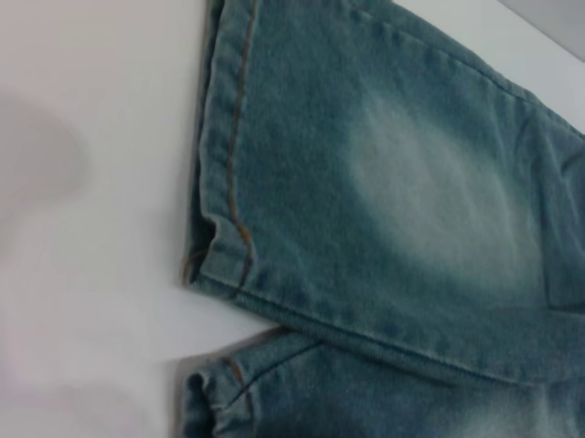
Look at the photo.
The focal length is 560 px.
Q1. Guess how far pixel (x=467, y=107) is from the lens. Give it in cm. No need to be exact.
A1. 35 centimeters.

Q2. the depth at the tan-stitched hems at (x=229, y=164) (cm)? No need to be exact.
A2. 21 centimeters.

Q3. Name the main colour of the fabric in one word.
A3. Blue

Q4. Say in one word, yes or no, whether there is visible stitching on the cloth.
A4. Yes

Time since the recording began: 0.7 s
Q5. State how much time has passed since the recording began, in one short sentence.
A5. 0.7 seconds have passed since the recording began.

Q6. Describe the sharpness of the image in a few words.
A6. Slightly soft and blurry

